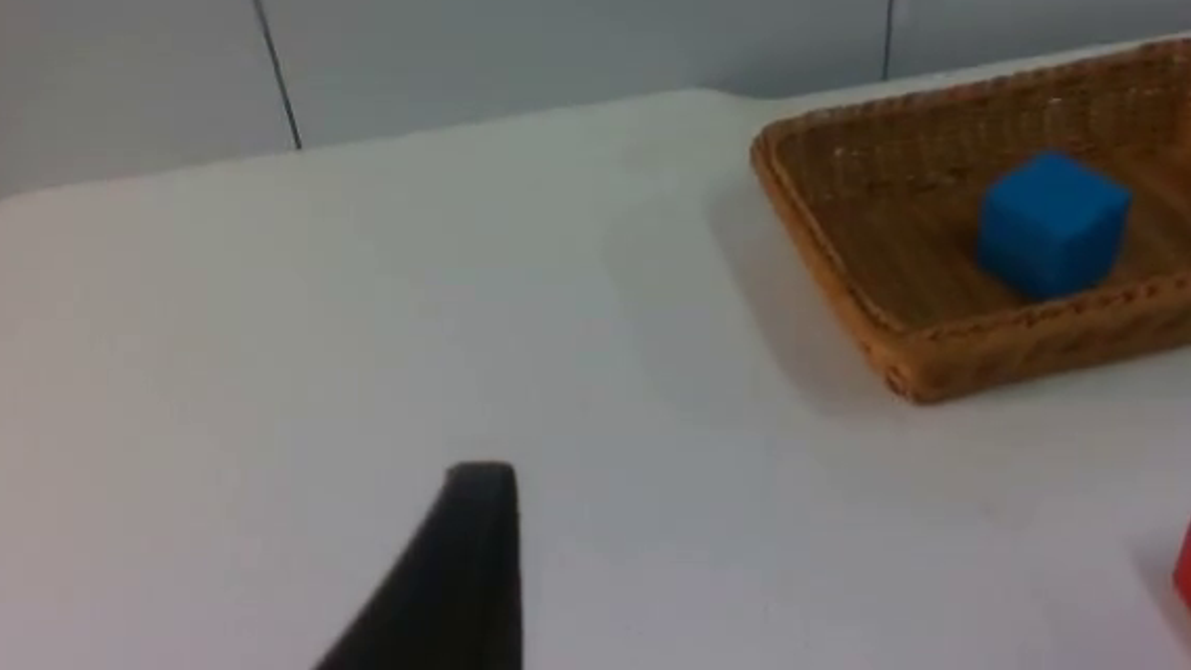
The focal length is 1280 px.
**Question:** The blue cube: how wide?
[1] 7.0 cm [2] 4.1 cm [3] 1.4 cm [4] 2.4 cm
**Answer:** 1

